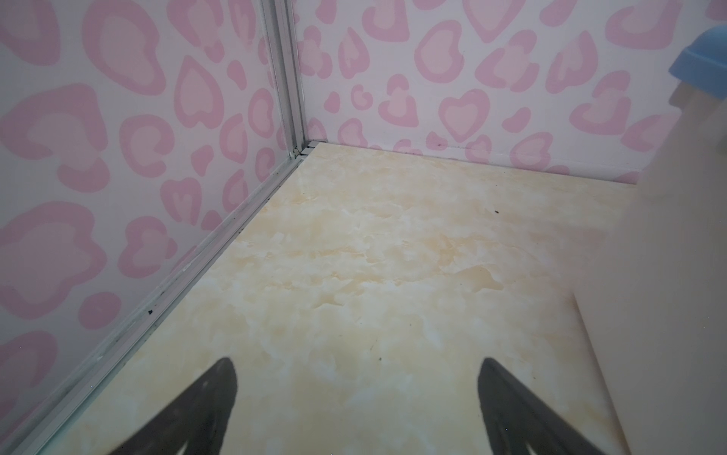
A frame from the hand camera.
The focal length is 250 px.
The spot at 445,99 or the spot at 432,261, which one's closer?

The spot at 432,261.

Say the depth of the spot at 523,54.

33.7 cm.

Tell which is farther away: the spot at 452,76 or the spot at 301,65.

The spot at 301,65.

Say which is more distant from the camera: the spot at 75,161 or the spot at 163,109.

The spot at 163,109.

